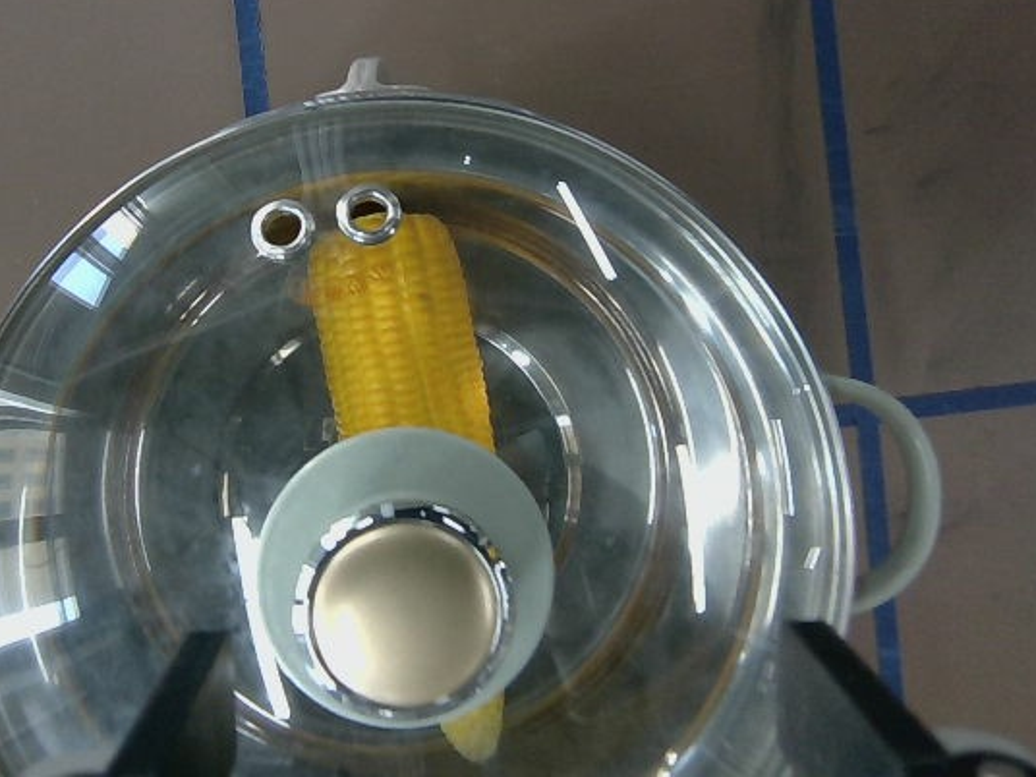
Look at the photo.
[request] What's farther from the viewpoint: the gold knob near (404, 619) or the yellow corn near (389, 333)?
[reply] yellow corn
[request] 9 centimeters of clearance, enough for the gold knob near (404, 619)?
[reply] yes
